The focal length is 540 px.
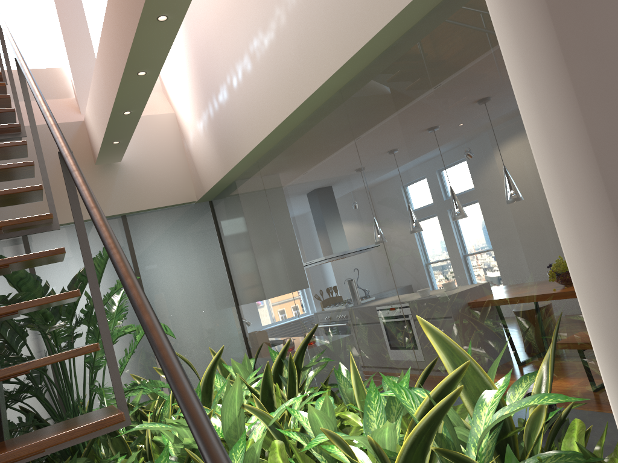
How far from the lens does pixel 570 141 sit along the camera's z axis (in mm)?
675

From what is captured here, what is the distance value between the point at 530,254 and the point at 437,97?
0.73 meters

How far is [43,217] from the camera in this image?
1.96m

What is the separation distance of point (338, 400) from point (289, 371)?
0.41m

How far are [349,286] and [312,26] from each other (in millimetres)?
1411

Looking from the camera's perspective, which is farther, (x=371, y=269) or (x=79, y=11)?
(x=79, y=11)

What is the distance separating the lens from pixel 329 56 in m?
2.53

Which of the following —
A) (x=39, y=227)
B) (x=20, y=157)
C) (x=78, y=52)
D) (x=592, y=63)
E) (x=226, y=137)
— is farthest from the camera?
(x=78, y=52)

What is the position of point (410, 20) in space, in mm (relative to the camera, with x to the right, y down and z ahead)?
(409, -855, 2164)

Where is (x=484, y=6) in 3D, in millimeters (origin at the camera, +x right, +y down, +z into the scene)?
(623, -799, 1903)

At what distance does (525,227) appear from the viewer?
193 centimetres

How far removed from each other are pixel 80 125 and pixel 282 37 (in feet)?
7.56

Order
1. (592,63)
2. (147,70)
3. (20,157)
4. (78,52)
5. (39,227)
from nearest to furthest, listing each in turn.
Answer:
(592,63) < (39,227) < (20,157) < (147,70) < (78,52)

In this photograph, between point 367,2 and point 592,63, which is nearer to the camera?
point 592,63

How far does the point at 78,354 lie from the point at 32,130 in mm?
1114

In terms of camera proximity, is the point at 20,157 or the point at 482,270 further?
the point at 20,157

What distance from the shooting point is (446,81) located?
2.12m

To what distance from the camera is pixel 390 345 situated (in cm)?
282

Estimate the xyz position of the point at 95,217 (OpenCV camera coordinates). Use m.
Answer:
(-0.41, -0.03, 1.04)

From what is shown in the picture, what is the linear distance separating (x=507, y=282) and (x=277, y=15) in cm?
184

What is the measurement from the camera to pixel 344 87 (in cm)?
273

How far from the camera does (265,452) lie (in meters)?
2.60

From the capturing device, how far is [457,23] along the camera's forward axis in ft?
6.63
